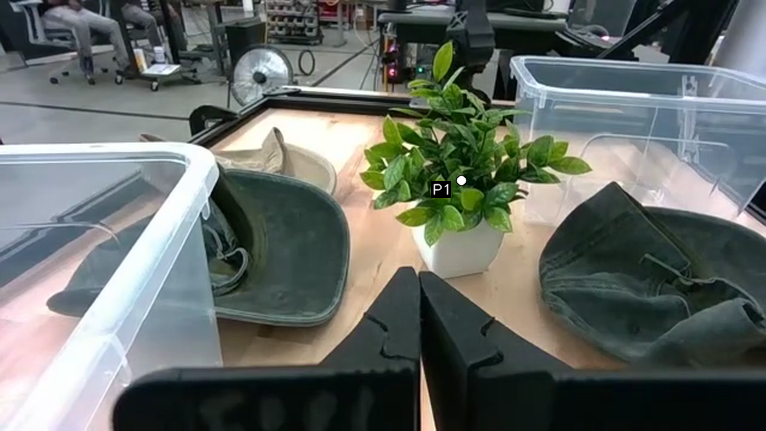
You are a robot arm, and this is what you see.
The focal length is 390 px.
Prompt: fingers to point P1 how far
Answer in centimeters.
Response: approx. 18.6 centimetres

